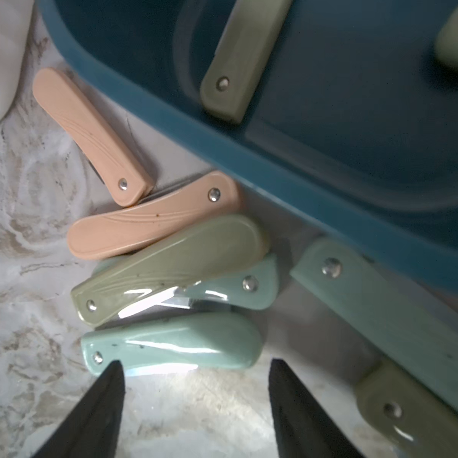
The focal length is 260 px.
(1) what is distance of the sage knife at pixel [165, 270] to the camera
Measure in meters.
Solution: 0.107
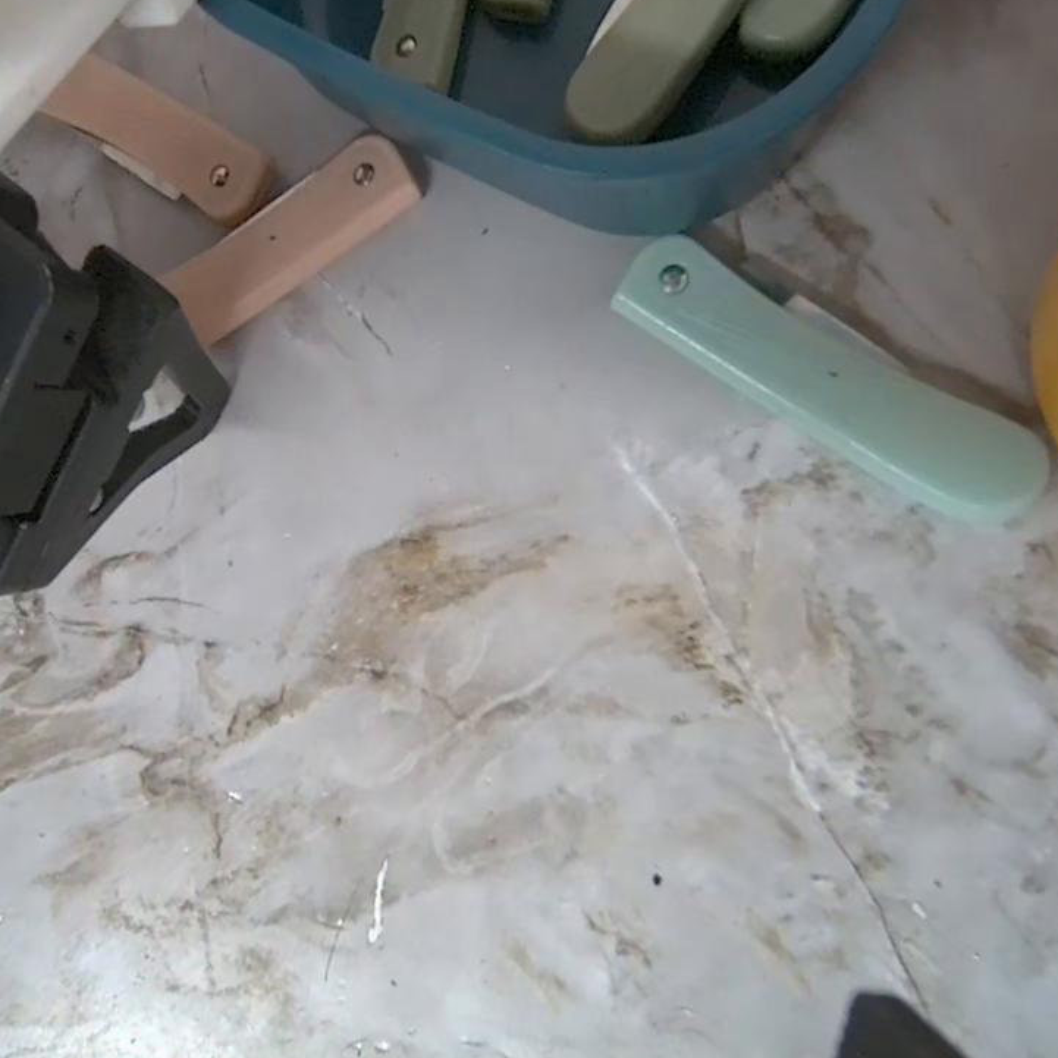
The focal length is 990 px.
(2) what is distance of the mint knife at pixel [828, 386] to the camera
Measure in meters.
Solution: 0.216
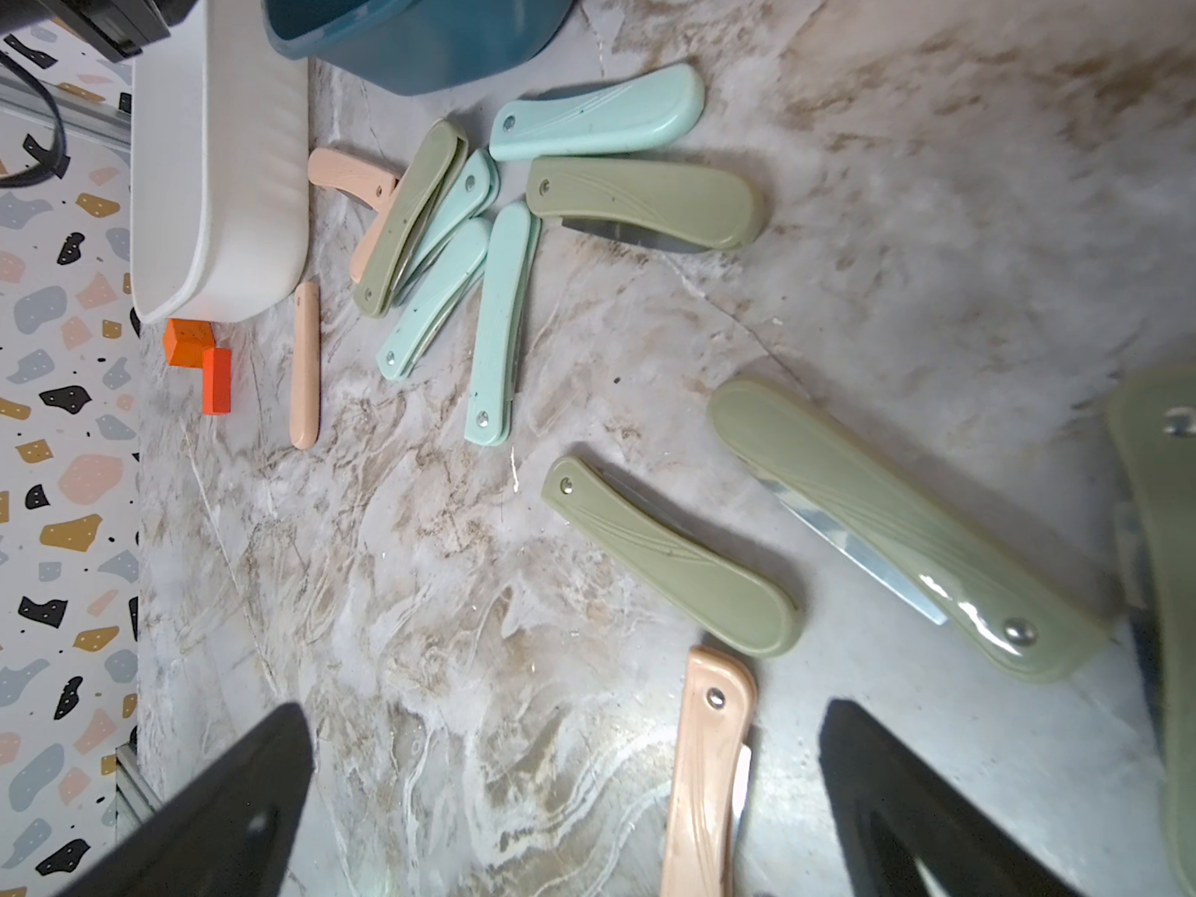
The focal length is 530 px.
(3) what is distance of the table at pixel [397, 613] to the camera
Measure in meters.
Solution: 0.278
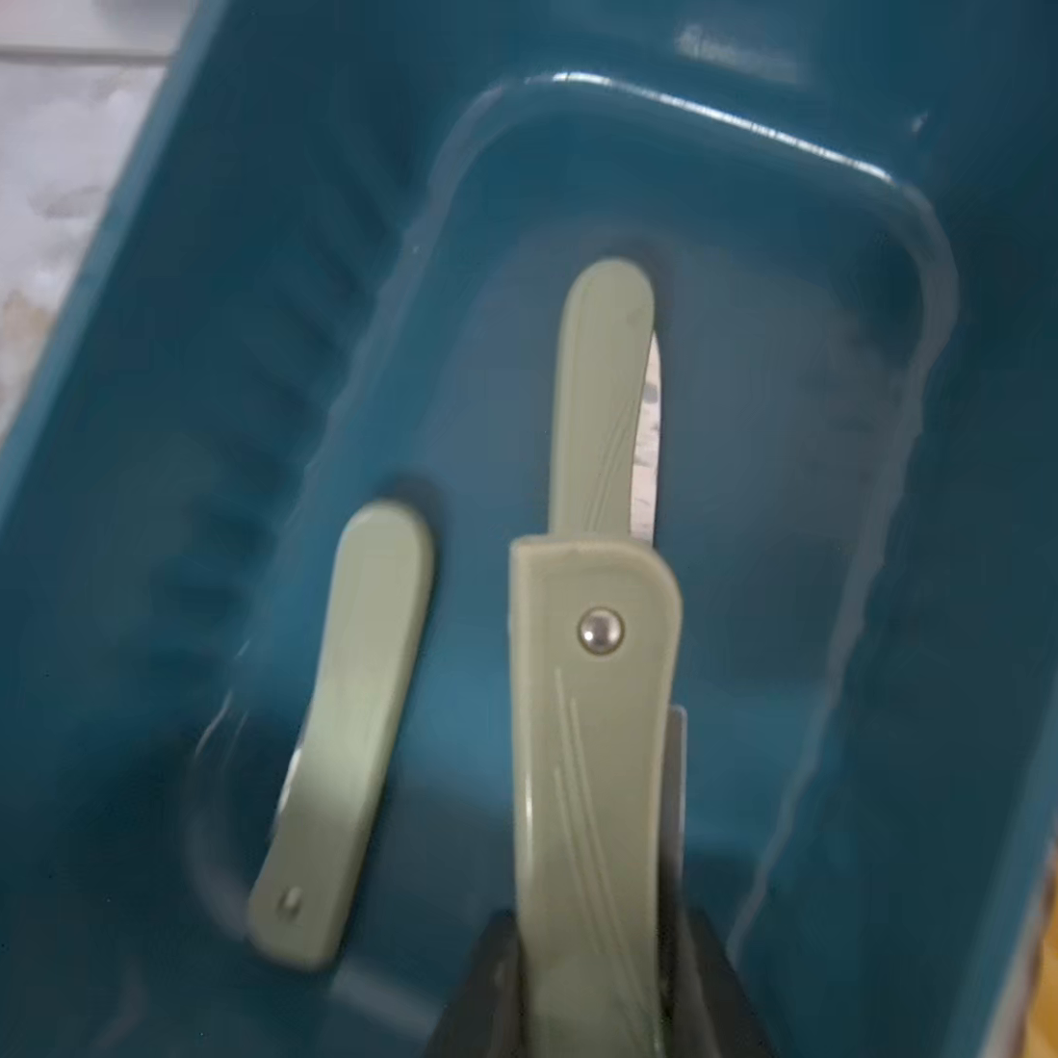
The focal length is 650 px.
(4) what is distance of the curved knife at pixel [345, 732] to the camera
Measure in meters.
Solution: 0.149
